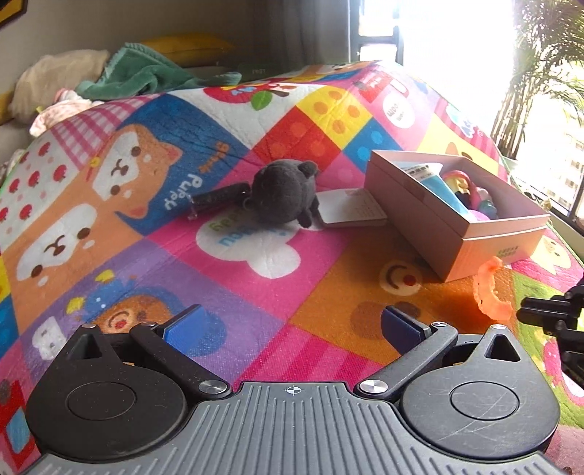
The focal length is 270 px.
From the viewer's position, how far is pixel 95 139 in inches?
13.10

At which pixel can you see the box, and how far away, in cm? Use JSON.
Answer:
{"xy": [430, 208], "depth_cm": 25.0}

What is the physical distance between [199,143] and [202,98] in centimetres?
7.8

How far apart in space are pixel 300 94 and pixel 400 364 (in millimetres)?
412

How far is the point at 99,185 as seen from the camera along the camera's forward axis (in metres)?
0.326

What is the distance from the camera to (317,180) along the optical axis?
39.3 centimetres

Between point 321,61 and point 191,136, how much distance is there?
1.737ft

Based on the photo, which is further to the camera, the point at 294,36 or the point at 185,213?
the point at 294,36

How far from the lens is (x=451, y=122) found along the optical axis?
52.3 centimetres

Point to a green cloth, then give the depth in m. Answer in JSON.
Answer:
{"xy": [146, 76], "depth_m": 0.604}

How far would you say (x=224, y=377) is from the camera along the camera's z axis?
0.161 meters

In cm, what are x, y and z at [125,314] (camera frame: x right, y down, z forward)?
(-14.2, 6.2, 19.5)

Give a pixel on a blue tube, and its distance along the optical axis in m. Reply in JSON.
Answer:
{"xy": [438, 182], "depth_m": 0.287}

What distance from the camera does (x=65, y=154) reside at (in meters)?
0.321

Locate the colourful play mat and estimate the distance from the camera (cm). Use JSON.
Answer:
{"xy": [146, 226], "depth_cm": 30.5}

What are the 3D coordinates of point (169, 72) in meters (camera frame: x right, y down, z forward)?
(-0.377, -0.515, 0.660)

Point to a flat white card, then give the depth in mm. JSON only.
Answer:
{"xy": [350, 208], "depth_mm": 332}

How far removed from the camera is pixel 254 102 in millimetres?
368

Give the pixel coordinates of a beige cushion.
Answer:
(54,76)

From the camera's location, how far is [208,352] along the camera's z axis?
17.6 cm

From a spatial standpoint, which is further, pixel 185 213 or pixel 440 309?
pixel 185 213

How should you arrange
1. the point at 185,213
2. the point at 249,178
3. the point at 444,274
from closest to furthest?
the point at 444,274, the point at 185,213, the point at 249,178

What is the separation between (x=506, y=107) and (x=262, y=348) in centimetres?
196.1
